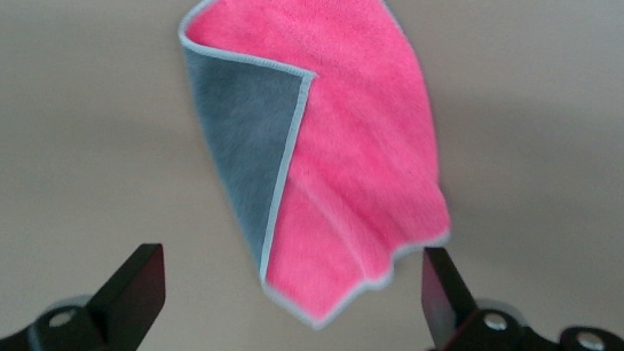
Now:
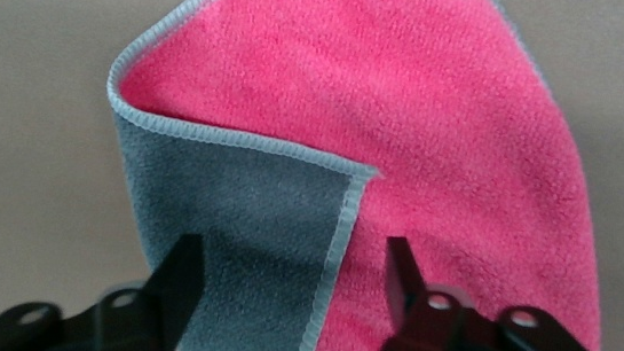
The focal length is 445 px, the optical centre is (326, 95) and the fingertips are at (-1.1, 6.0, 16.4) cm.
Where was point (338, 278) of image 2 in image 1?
[298, 131]
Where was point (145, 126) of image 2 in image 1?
[199, 52]
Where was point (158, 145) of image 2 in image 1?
[205, 61]
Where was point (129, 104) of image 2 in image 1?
[191, 41]
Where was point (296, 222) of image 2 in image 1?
[276, 102]
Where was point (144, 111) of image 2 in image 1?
[199, 44]
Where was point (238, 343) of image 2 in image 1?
[248, 167]
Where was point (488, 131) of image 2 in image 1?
[372, 52]
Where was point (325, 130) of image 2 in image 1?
[289, 54]
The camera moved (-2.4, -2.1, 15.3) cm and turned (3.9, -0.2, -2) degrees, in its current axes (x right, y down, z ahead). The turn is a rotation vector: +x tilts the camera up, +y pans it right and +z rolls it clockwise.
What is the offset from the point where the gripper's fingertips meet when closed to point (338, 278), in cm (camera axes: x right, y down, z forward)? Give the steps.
Same point in image 1: (298, 131)
Lens distortion: small
Corrected for the turn = (298, 131) rotated by (-3.9, 0.2, 2) degrees = (298, 161)
Parallax in y = 161 - 278 = -117 px
Pixels from centre = 161 - 95 = 66 px
Depth = (focal length * move down - pixels from centre * move ahead) / parallax = (445 * (-2.1) - 66 * 15.3) / (-117) = (-934.5 - 1009.8) / (-117) = -1944.3 / (-117) = 16.6 cm
Right of the camera = (x - centre x) * depth / focal length = (338 - 326) * 16.6 / 445 = 0.4 cm
Down from the camera = (y - centre y) * depth / focal length = (278 - 95) * 16.6 / 445 = 6.8 cm
From the fingertips = (right, down, depth) - fingertips = (0.4, 6.8, 16.6) - (-1.1, 6.0, 16.4) = (1.5, 0.8, 0.2) cm
Between the fingers? yes
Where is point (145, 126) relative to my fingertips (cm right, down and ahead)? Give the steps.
Same point in image 1: (199, 52)
Lens distortion: small
Corrected for the turn = (199, 52) rotated by (-3.9, 0.2, 2) degrees = (202, 78)
Parallax in x = 202 - 145 = 57 px
Pixels from centre = 202 - 326 = -124 px
Depth = (focal length * move right - pixels from centre * move ahead) / parallax = (445 * (-2.4) - (-124) * 15.3) / 57 = (-1068 - (-1897.2)) / 57 = 829.2 / 57 = 14.5 cm
Right of the camera = (x - centre x) * depth / focal length = (145 - 326) * 14.5 / 445 = -5.9 cm
Down from the camera = (y - centre y) * depth / focal length = (126 - 95) * 14.5 / 445 = 1.0 cm
From the fingertips = (right, down, depth) - fingertips = (-5.9, 1.0, 14.5) - (-1.1, 6.0, 16.4) = (-4.8, -5.0, -1.9) cm
Between the fingers? no
